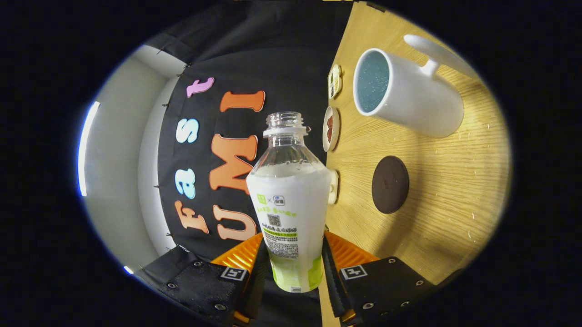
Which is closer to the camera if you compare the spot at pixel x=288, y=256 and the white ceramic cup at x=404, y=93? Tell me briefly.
The white ceramic cup at x=404, y=93, it seems.

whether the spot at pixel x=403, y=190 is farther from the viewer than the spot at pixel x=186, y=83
no

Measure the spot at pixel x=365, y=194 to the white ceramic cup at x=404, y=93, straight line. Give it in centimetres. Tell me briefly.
Roughly 22.7cm in a straight line.

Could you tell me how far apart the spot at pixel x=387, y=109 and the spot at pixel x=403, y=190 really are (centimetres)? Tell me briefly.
Around 12.3cm, point to point.

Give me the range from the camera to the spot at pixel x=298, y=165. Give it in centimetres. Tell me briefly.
Roughly 8.9cm.

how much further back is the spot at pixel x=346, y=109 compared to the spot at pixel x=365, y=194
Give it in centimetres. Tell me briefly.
by 15.7cm

